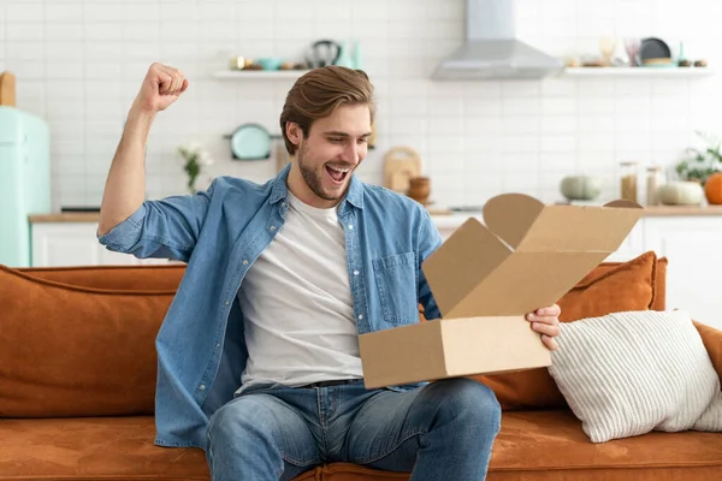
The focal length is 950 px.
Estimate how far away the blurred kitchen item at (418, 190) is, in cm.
520.7
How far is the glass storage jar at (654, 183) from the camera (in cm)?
531.2
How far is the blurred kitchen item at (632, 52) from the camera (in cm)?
545.7
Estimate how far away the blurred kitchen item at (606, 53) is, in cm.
541.0
